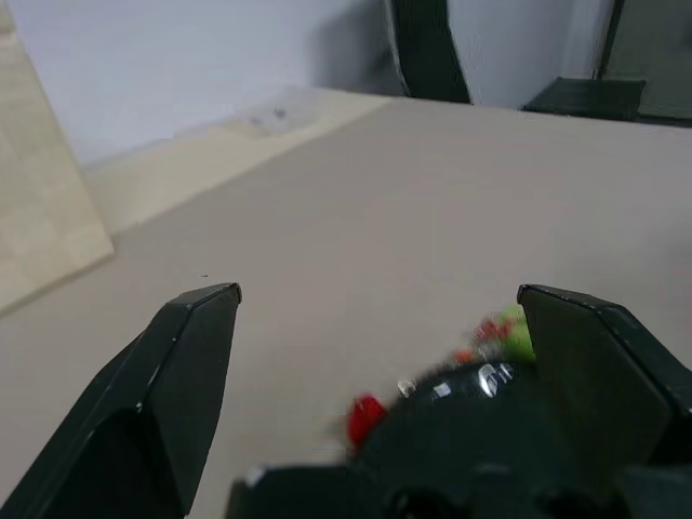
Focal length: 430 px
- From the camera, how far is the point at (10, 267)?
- 0.301 meters
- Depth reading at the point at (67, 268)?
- 0.330 meters
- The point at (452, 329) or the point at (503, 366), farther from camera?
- the point at (452, 329)
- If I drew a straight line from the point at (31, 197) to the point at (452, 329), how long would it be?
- 0.300 meters
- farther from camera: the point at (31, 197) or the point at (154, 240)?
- the point at (154, 240)
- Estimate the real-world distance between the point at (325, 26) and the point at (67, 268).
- 0.647 meters
